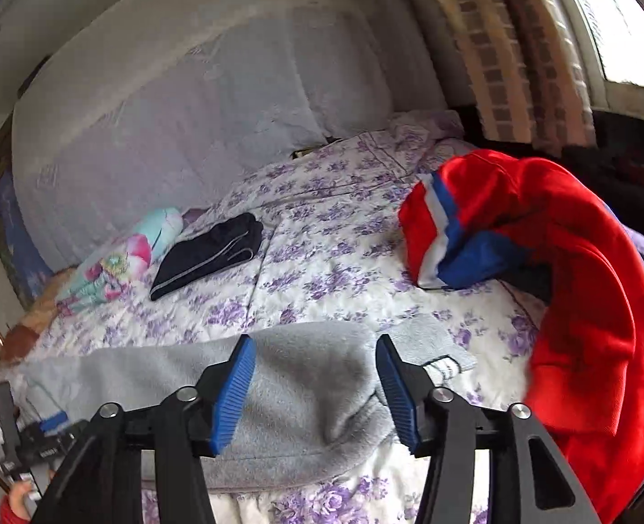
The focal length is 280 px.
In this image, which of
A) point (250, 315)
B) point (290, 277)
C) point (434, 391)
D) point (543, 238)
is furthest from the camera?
point (290, 277)

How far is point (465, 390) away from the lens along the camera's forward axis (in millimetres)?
173

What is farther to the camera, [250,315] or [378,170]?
[378,170]

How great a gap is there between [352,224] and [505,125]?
0.41 m

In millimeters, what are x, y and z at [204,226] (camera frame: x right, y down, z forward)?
(-377, -117, 844)

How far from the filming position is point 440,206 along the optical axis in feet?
1.09

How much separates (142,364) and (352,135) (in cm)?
81.7

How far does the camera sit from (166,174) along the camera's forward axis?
0.88 m

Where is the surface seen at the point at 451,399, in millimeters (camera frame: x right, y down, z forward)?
(38, 40, 69)

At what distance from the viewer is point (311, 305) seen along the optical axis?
34.5cm

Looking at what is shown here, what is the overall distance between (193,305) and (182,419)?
1.396ft

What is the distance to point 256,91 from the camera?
29.41 inches

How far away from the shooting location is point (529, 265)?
24.8 cm

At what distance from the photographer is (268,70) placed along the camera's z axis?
716 millimetres

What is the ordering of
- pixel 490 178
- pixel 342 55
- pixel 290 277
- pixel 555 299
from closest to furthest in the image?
pixel 555 299
pixel 490 178
pixel 290 277
pixel 342 55

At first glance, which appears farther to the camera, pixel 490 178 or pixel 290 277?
pixel 290 277

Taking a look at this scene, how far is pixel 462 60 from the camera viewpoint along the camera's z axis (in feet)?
1.46

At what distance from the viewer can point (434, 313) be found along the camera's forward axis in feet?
0.86

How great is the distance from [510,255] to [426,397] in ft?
0.86

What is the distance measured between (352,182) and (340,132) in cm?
21.9

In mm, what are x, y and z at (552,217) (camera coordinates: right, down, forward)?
(218, -44, 196)

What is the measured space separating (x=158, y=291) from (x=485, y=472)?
0.63 metres

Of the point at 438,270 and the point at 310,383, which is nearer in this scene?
the point at 310,383
